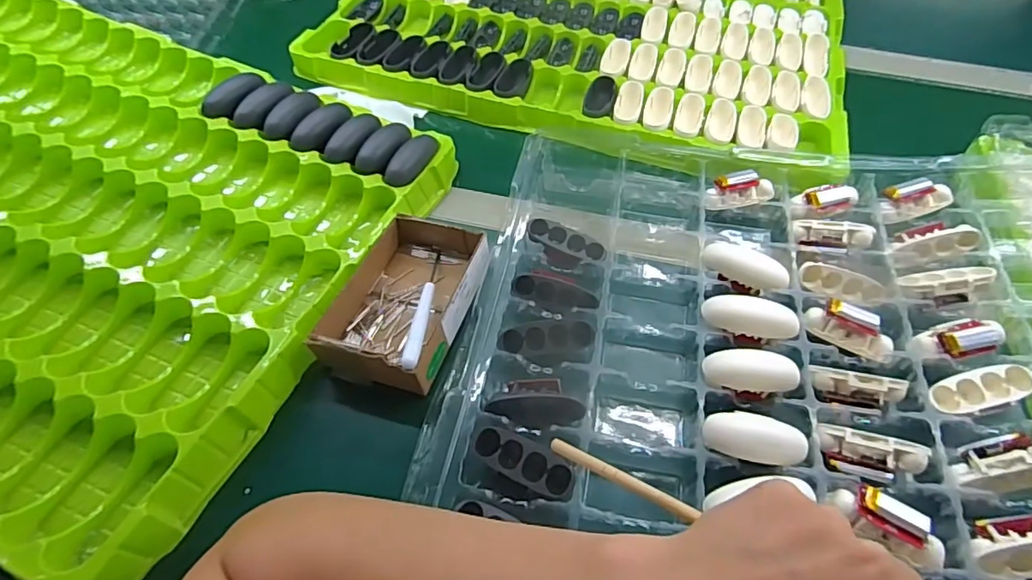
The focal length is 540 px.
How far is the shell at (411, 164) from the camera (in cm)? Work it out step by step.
Opposite edges: (431, 136), (389, 185)
Actual span ≈ 5.7 cm
Span in pixels = sqrt((431 - 389)^2 + (185 - 136)^2) = 65 px
Distance from the camera = focal length * actual span / span in pixels = 540 * 5.7 / 65 = 47.4 cm
